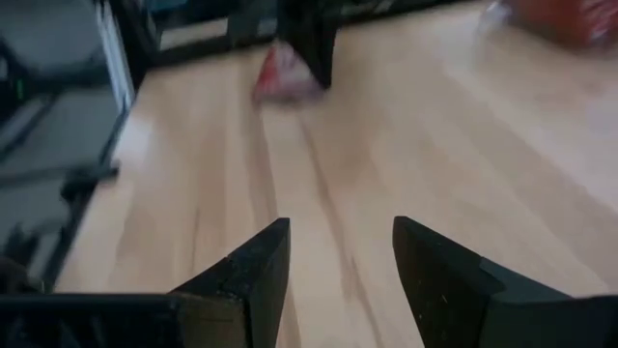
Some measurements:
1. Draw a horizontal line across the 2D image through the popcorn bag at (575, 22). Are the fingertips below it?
yes
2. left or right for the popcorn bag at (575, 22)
right
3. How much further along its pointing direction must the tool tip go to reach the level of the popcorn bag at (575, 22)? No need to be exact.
30 centimetres
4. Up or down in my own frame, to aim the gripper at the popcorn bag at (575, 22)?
up
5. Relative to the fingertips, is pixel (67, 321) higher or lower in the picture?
lower
